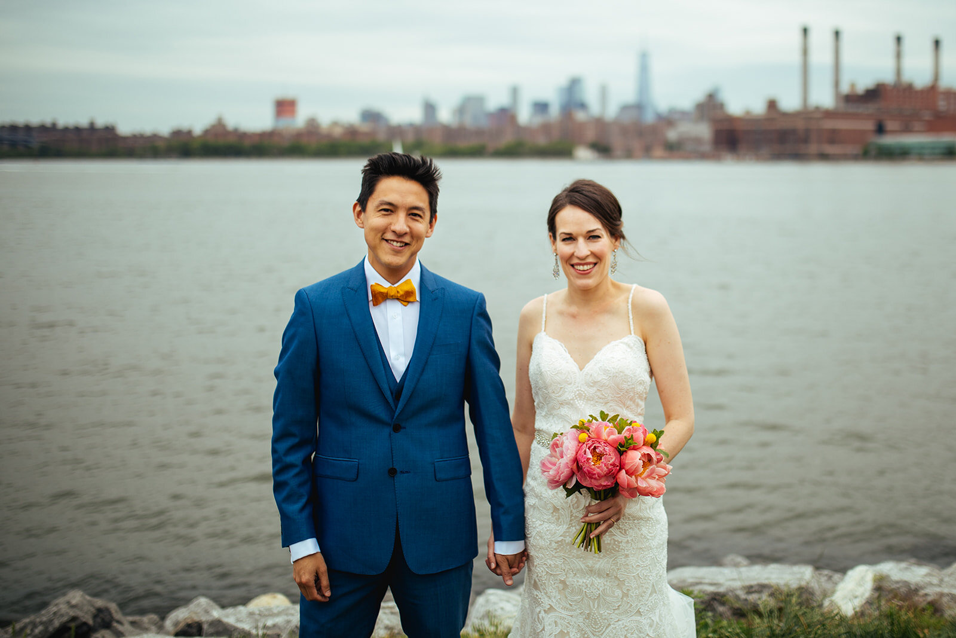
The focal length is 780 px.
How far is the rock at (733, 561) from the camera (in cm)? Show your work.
Opposite edges: (718, 561), (751, 561)
True span: about 30.8 cm
Apparent span = 751 - 718 = 33 px
Distance from the camera = focal length * true span / apparent span = 780 * 30.8 / 33 = 728.0 cm
